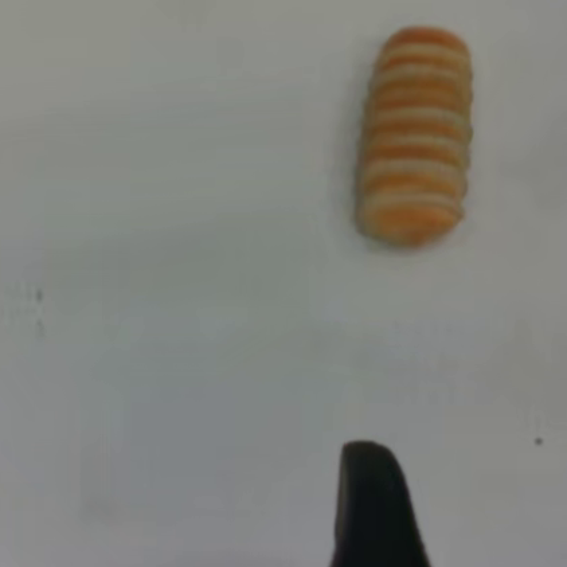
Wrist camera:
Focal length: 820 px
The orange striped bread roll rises 4 centimeters from the table.
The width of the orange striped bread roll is 6 centimeters.
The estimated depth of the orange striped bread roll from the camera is 47 centimeters.
